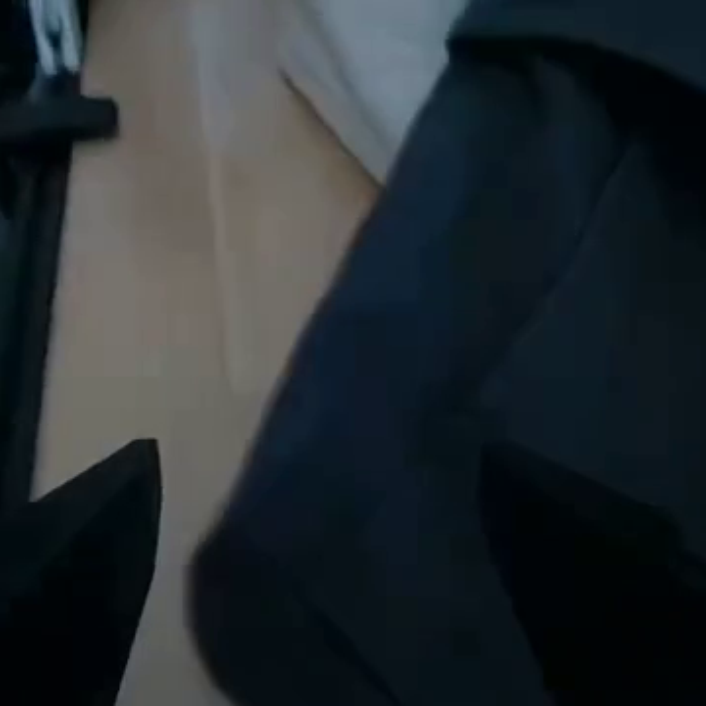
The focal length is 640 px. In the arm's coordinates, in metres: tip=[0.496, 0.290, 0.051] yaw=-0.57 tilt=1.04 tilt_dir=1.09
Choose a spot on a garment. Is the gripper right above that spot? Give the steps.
Garment: pixel (606, 293)
Going straight down, the gripper lands at: (340, 575)
Gap right in the image ≈ 0.084 m
Gap up in the image ≈ 0.078 m
Image right, in the arm's axes = (cos(yaw), sin(yaw)) = (cos(-0.57), sin(-0.57)) = (0.842, -0.540)
Image up, in the arm's axes = (-sin(yaw), cos(yaw)) = (0.540, 0.842)
Move = gap right × image right + gap up × image up = 0.084 × (0.842, -0.540) + 0.078 × (0.540, 0.842) = (0.113, 0.020) m
Target = tip + move = (0.496, 0.290) + (0.113, 0.020) = (0.609, 0.310) m
Distance to move = √(0.113² + 0.020²) = 0.115 m
Lined up (within 0.02 m)? 0.115 ≥ 0.02, so no
